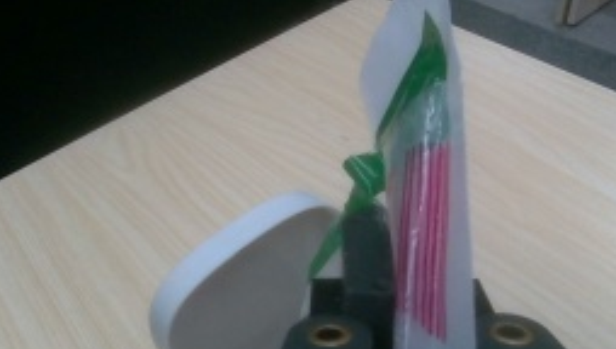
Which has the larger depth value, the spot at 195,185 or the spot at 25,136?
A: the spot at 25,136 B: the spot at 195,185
A
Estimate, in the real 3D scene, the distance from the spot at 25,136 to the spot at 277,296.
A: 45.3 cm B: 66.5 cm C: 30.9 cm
B
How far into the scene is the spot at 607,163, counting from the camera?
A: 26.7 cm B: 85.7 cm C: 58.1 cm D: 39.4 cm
D
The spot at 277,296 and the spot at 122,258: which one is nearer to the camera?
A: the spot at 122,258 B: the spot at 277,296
B
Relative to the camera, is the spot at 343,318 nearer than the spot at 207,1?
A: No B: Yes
B
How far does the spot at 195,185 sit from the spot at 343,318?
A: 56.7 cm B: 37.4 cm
B
